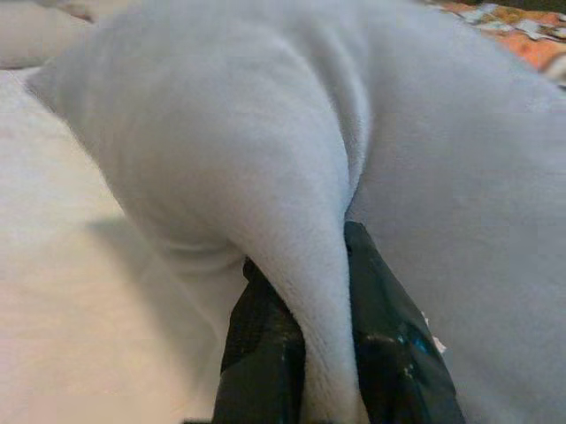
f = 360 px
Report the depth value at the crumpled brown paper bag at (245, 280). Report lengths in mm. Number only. Crumpled brown paper bag not visible.
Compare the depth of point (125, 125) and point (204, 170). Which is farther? point (125, 125)
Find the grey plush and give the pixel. (309, 264)
